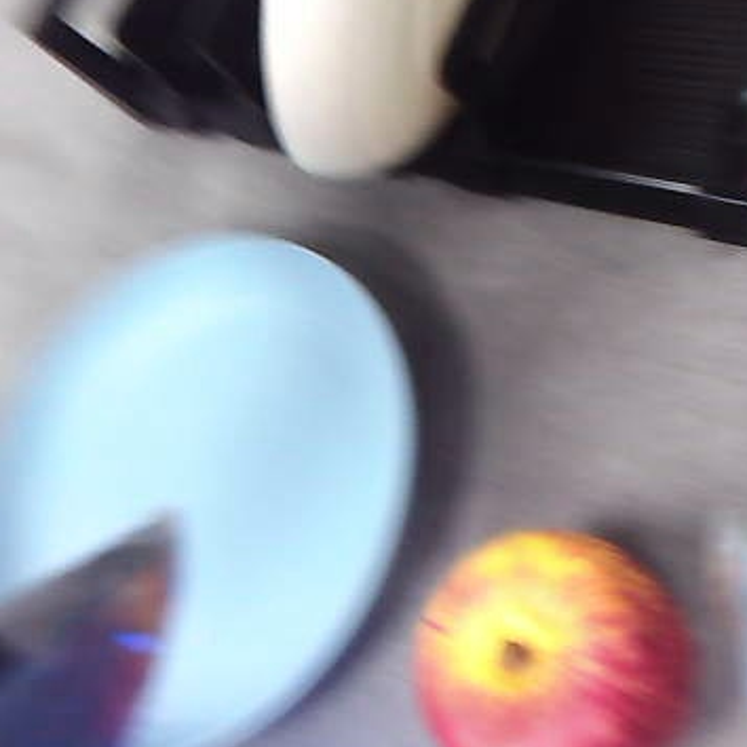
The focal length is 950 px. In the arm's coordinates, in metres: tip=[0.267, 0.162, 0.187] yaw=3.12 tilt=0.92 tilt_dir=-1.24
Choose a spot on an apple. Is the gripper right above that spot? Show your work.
Apple: pixel (553, 667)
Where the gripper would land: (656, 672)
Error right in the image ~ -0.023 m
Error up in the image ~ 0.002 m
Image right, in the arm's axes = (cos(yaw), sin(yaw)) = (cos(3.12), sin(3.12)) = (-1.000, 0.022)
Image up, in the arm's axes = (-sin(yaw), cos(yaw)) = (-0.022, -1.000)
Move = error right * image right + error up * image up = -0.023 * (-1.000, 0.022) + 0.002 * (-0.022, -1.000) = (0.023, -0.003) m
Target = tip + move = (0.267, 0.162) + (0.023, -0.003) = (0.290, 0.159) m
Length of the move = sqrt(0.023**2 + (-0.003)**2) = 0.023 m
Lined up (within 0.02 m)? 0.023 >= 0.02, so no
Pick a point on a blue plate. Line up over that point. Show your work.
Blue plate: pixel (193, 486)
Where the gripper would land: (656, 672)
Error right in the image ~ -0.187 m
Error up in the image ~ 0.087 m
Image right, in the arm's axes = (cos(yaw), sin(yaw)) = (cos(3.12), sin(3.12)) = (-1.000, 0.022)
Image up, in the arm's axes = (-sin(yaw), cos(yaw)) = (-0.022, -1.000)
Move = error right * image right + error up * image up = -0.187 * (-1.000, 0.022) + 0.087 * (-0.022, -1.000) = (0.185, -0.091) m
Target = tip + move = (0.267, 0.162) + (0.185, -0.091) = (0.452, 0.071) m
Length of the move = sqrt(0.185**2 + (-0.091)**2) = 0.206 m
Already lined up (within 0.02 m)? 0.206 >= 0.02, so no
